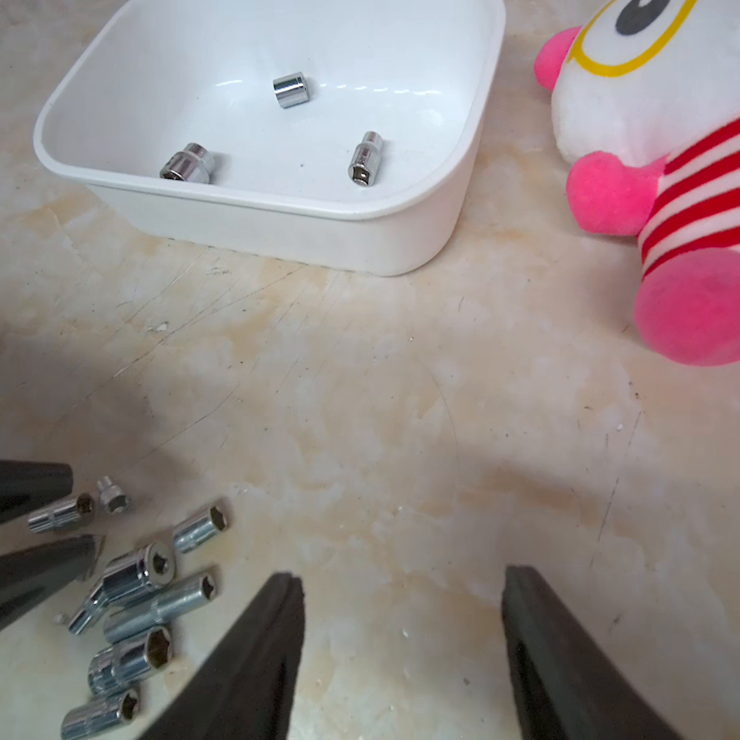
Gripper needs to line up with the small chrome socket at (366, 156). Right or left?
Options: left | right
left
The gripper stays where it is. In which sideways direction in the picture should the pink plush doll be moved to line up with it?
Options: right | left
left
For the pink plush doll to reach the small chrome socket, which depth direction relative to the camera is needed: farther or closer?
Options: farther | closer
farther
